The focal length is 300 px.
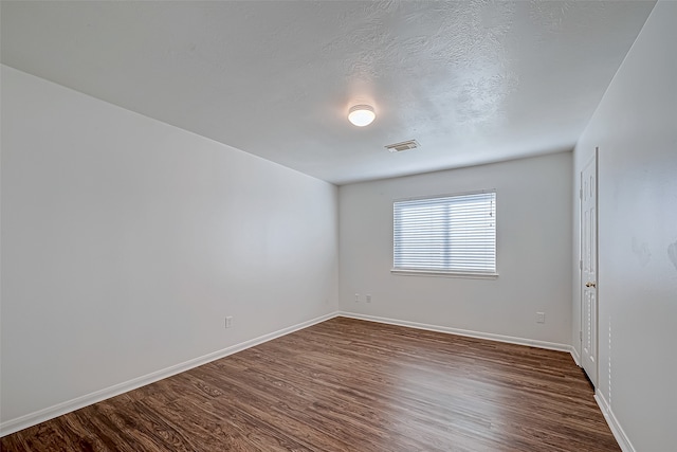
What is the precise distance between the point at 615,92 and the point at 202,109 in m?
3.20

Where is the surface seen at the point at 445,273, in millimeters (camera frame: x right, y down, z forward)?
(1612, 715, 4477)

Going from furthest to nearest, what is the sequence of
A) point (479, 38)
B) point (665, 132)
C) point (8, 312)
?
1. point (8, 312)
2. point (479, 38)
3. point (665, 132)

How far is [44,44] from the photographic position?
183 cm

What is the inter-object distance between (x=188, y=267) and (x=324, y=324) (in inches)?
99.7

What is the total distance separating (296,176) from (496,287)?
3326 millimetres

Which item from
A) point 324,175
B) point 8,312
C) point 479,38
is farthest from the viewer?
point 324,175

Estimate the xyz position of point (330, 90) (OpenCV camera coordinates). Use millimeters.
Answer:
(-61, -1039, 2289)

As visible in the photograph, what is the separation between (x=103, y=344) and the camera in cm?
249

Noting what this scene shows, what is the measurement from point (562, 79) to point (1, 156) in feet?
12.9

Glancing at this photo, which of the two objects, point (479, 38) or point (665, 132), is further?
point (479, 38)

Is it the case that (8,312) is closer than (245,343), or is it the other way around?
(8,312)

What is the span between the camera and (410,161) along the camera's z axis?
4.12m

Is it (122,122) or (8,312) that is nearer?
(8,312)

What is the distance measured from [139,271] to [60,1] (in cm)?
203

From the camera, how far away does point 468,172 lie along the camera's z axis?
439 cm

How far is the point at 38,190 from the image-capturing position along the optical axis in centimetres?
219

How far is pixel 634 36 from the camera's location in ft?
5.50

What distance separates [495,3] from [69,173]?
310cm

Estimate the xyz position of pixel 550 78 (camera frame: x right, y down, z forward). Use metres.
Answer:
(1.51, -1.05, 2.12)

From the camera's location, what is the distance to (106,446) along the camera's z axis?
1919mm

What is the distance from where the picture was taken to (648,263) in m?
1.59

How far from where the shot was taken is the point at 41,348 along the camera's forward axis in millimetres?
2166
